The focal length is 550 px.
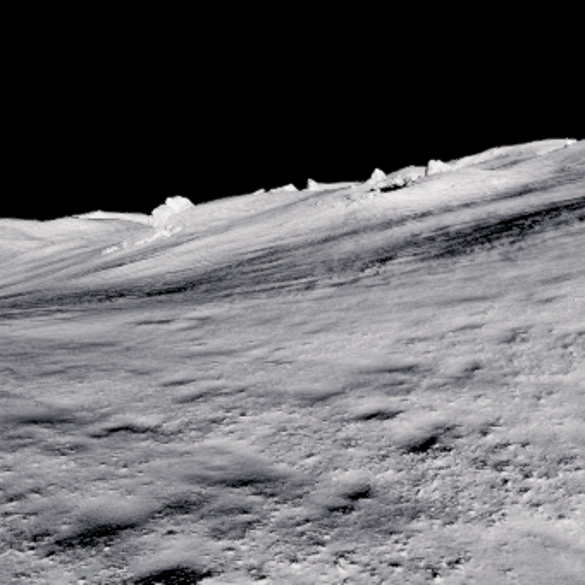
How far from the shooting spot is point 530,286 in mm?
13148

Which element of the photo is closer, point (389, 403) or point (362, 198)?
point (389, 403)

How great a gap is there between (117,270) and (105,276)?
5.83ft

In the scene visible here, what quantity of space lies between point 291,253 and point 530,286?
2109 centimetres

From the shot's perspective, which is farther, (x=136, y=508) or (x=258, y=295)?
(x=258, y=295)

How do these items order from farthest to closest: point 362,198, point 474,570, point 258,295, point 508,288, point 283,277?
point 362,198, point 283,277, point 258,295, point 508,288, point 474,570

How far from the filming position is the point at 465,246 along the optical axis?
20074mm

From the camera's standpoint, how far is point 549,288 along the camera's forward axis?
12.7 meters

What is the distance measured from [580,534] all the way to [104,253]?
6226 centimetres

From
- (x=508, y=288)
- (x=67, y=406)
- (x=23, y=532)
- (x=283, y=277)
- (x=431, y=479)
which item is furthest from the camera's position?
(x=283, y=277)

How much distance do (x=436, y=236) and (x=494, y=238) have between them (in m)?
6.00

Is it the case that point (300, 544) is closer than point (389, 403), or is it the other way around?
point (300, 544)

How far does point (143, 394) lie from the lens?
9648 millimetres

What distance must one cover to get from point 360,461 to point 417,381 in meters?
2.71

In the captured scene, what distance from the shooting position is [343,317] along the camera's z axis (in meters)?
13.4

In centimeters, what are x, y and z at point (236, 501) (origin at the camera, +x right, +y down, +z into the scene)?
(-62, 233, 580)

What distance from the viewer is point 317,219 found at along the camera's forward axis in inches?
1819

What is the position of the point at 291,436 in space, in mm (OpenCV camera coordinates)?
(-16, 2024, 7453)

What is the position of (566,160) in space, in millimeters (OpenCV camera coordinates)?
(26893, -12352, 57600)

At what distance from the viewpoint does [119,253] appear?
57.1 metres

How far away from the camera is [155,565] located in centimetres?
464

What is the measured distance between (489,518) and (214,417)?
4415mm

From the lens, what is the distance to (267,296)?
715 inches
